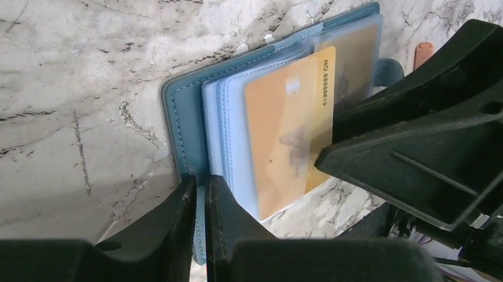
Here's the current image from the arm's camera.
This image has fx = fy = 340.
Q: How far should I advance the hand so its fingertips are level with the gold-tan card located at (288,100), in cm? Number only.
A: 3.5
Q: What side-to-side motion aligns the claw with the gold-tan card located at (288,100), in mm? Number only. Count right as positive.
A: +41
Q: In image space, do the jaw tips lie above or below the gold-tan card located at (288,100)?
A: below
